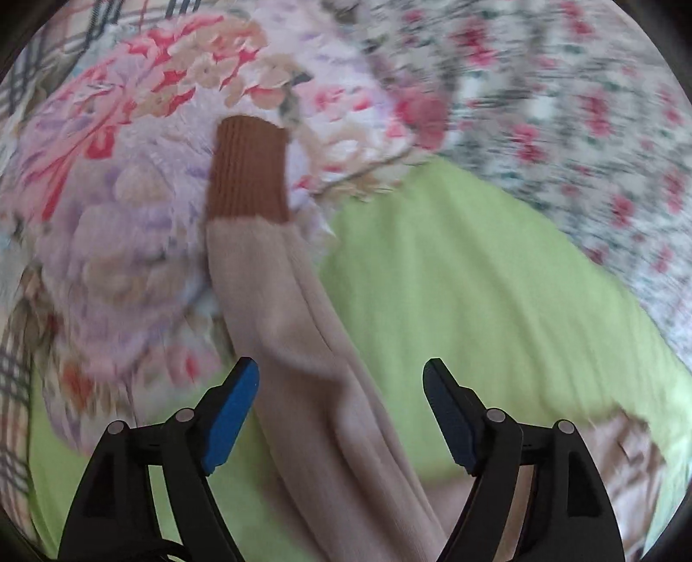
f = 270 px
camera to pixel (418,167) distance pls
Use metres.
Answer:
~0.264 m.
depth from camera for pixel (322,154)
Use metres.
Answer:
~0.208 m.
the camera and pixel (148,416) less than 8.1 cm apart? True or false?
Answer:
False.
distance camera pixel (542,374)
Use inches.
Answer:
~8.0 in.
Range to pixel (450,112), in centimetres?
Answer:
~25.0 cm.
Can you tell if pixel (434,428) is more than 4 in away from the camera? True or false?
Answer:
True.
